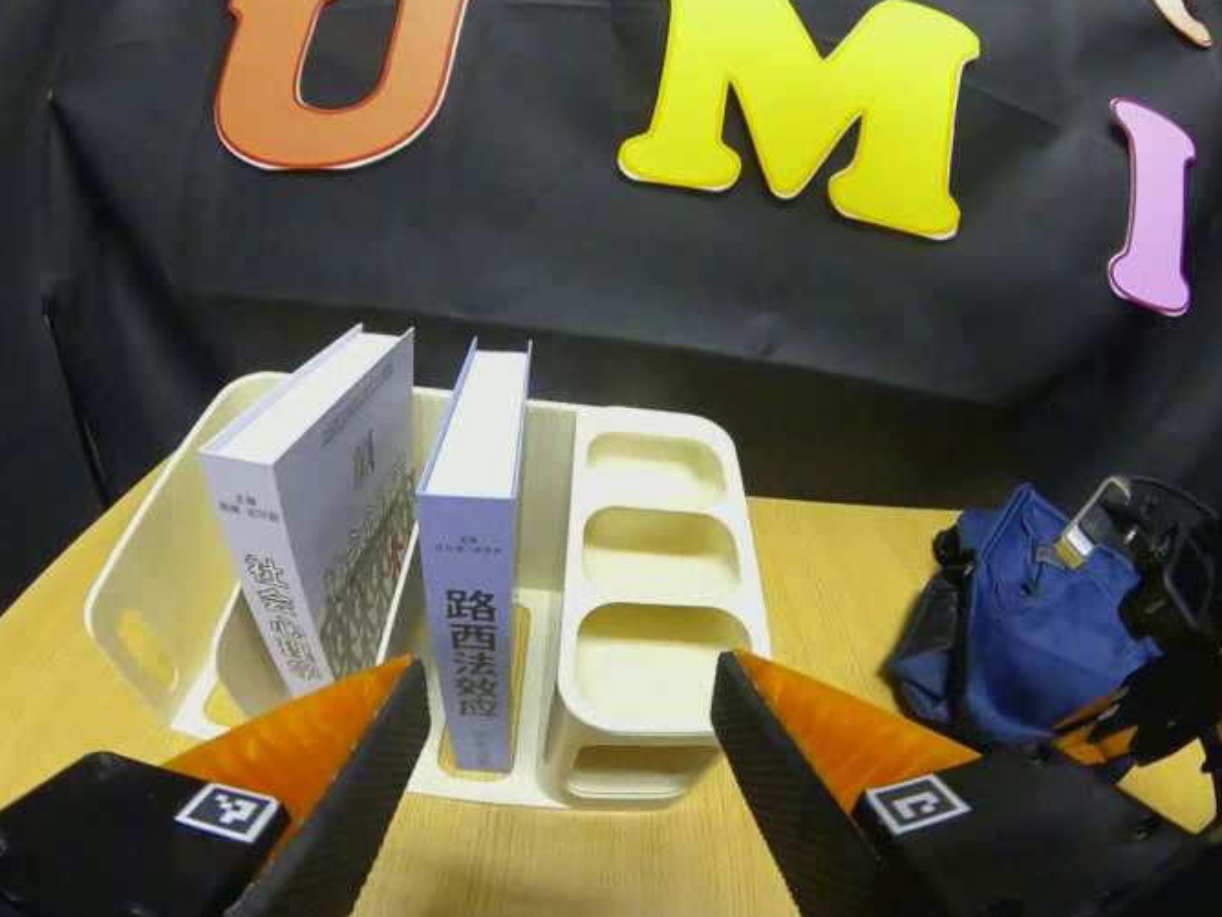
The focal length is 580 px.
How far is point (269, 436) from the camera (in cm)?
17.2
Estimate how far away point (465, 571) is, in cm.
17.4
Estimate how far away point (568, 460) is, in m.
0.346
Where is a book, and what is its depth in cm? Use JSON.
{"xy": [472, 478], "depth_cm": 16.9}
